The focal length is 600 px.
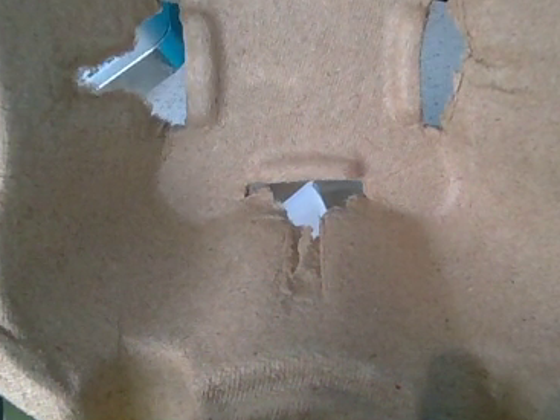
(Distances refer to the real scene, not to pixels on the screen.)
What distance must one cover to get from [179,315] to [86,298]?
0.014 metres

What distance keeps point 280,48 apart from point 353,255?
38 millimetres

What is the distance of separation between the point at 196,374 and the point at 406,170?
54mm

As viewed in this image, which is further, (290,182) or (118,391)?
(290,182)

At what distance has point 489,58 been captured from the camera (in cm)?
9.5

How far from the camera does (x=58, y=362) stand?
8.2cm

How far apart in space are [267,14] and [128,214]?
0.136 ft

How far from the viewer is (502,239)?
94 millimetres

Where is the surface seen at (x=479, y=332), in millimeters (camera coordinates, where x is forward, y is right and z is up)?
(89, 30, -19)

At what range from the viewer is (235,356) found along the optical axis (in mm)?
83

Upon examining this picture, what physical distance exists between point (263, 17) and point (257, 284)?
1.80 inches

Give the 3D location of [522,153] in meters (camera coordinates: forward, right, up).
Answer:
(0.089, 0.036, 0.008)

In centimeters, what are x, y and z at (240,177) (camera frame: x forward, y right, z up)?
(11.0, -0.7, 0.6)

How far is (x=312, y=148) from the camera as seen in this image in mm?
111

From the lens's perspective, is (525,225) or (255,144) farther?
(255,144)

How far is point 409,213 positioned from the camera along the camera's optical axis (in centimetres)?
11.0

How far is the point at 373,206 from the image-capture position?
110 mm

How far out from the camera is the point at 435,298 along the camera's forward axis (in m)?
0.095

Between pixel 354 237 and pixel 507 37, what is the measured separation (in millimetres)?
40

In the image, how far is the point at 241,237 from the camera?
10.3 centimetres
